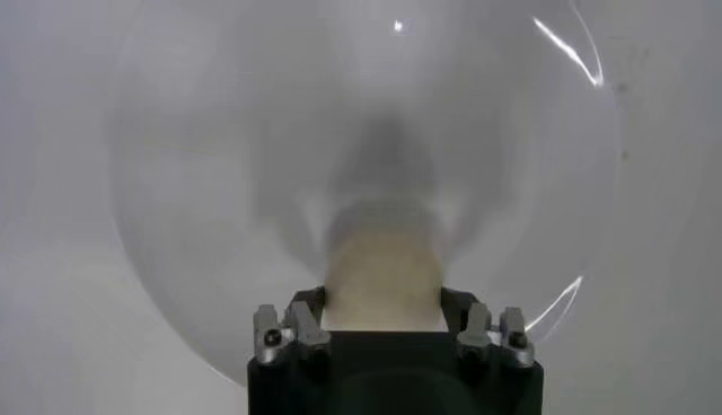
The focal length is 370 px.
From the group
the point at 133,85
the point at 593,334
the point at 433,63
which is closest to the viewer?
the point at 133,85

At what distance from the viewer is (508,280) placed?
26.3 centimetres

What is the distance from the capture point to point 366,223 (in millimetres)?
246

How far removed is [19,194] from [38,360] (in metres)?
0.105

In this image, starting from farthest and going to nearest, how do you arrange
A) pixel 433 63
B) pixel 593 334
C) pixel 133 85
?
1. pixel 593 334
2. pixel 433 63
3. pixel 133 85

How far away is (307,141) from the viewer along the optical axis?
236 mm

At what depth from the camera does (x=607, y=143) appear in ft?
0.859

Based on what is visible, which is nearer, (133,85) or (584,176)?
(133,85)

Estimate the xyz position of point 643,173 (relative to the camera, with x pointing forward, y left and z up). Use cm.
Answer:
(27.2, -20.7, 2.7)

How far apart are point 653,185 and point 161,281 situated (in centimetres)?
35.4

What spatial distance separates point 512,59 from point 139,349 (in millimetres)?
311

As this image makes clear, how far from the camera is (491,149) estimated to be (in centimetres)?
25.5

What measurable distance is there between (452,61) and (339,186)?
11.3 centimetres

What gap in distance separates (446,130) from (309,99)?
93 mm

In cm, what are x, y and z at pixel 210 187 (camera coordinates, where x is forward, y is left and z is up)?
(23.4, 9.8, 1.4)

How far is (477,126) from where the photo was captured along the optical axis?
25.2 centimetres

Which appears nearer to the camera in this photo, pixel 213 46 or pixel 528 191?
pixel 213 46

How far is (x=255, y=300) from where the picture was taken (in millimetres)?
244

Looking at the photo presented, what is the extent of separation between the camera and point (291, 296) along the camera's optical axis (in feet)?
0.831

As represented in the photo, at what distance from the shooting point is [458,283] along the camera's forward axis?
0.852 ft

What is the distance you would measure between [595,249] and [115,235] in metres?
0.330

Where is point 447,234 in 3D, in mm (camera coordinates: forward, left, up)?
(252, -56, -17)
